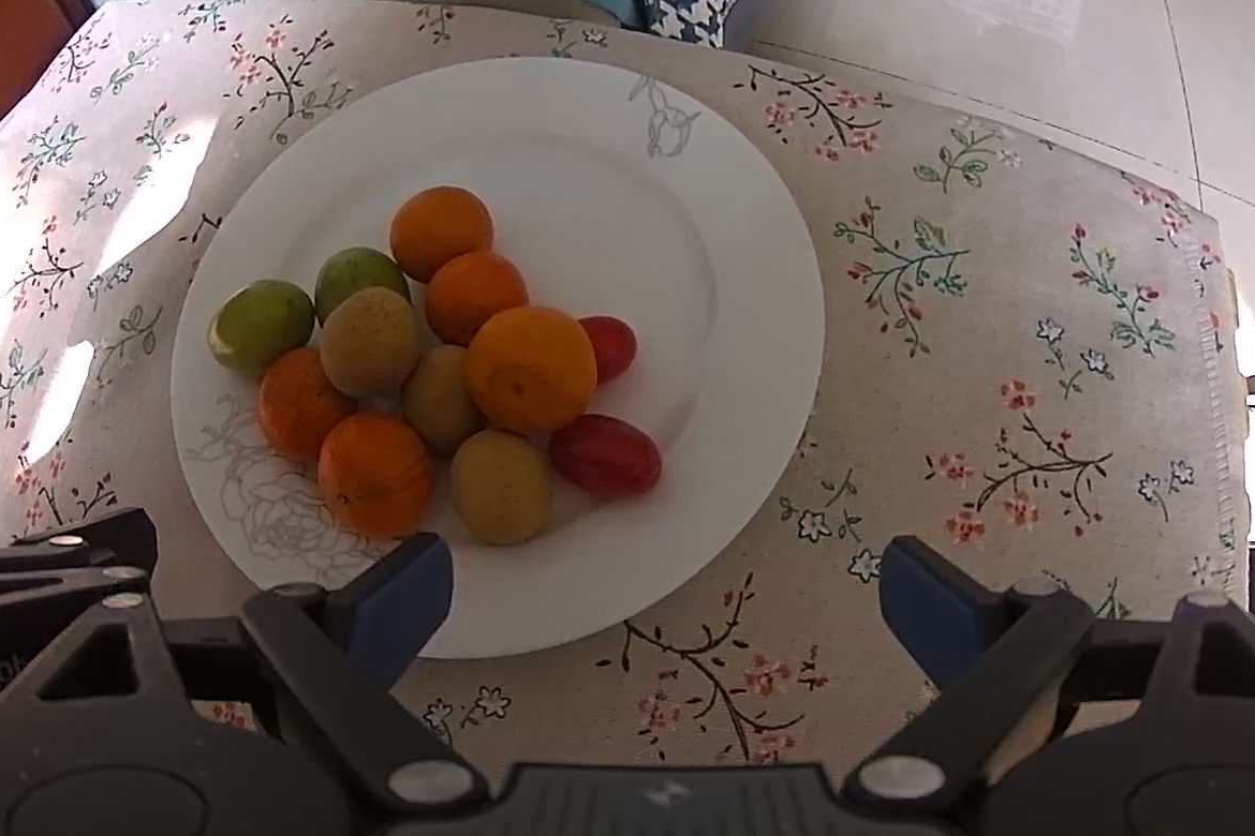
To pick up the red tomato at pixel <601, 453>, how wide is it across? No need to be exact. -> Roughly 27 mm.
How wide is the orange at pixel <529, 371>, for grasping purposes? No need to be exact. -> roughly 33 mm
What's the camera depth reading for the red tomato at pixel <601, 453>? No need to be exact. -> Estimated at 200 mm.
